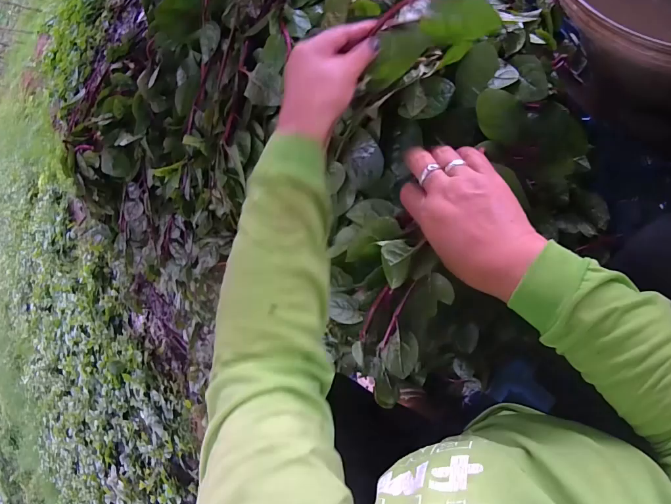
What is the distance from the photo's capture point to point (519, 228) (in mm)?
302

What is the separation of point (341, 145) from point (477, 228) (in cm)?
26.6

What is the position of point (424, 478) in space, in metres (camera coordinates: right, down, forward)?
(0.058, 0.163, 0.253)

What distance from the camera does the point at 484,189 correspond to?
0.31 metres

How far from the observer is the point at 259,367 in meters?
0.31

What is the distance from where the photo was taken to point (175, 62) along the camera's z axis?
0.65 meters

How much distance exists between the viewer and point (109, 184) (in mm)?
862

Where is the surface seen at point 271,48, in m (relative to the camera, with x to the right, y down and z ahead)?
(-0.095, -0.267, 0.482)

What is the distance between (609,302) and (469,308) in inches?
15.23

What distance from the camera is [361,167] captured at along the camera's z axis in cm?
50.8

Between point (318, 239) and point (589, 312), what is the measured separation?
232 mm

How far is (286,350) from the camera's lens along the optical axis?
32.9 centimetres

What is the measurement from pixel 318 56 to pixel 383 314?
0.868 ft

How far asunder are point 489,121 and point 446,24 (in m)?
0.13

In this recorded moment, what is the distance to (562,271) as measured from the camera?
0.26 meters

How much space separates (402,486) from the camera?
261 mm

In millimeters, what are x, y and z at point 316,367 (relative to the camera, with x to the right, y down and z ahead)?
(-19, 102, 352)
